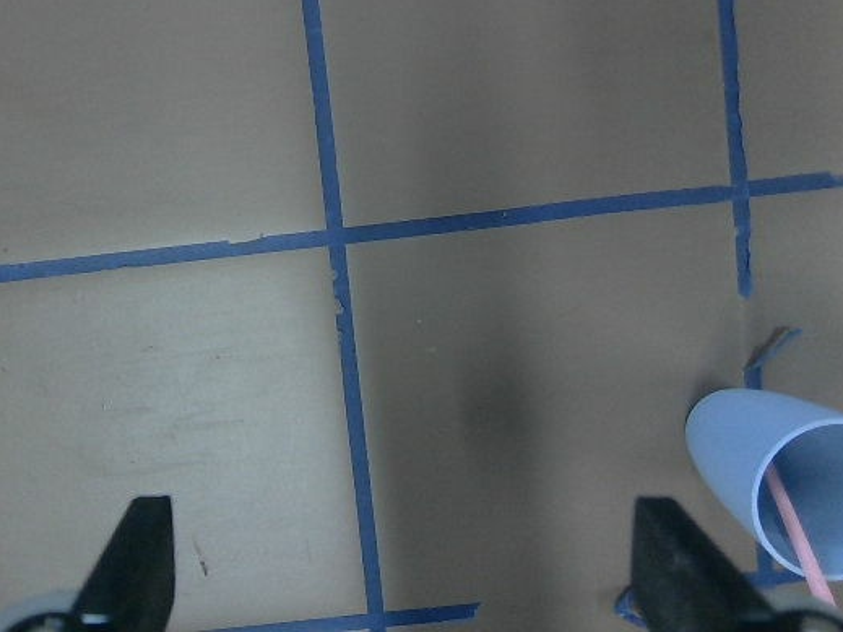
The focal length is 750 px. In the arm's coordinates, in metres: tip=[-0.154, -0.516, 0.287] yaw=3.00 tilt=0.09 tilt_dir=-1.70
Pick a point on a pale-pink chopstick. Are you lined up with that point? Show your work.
Pale-pink chopstick: pixel (809, 562)
Going straight down, the gripper lands at: (364, 330)
Offset right in the image ≈ 0.206 m
Offset up in the image ≈ -0.101 m
Image right, in the arm's axes = (cos(yaw), sin(yaw)) = (cos(3.00), sin(3.00)) = (-0.990, 0.141)
Image up, in the arm's axes = (-sin(yaw), cos(yaw)) = (-0.141, -0.990)
Move = offset right × image right + offset up × image up = 0.206 × (-0.990, 0.141) + (-0.101) × (-0.141, -0.990) = (-0.190, 0.129) m
New position = tip + move = (-0.154, -0.516) + (-0.190, 0.129) = (-0.344, -0.387) m
Length of the move = √((-0.190)² + 0.129²) = 0.230 m
Lined up (within 0.02 m)? 0.230 ≥ 0.02, so no
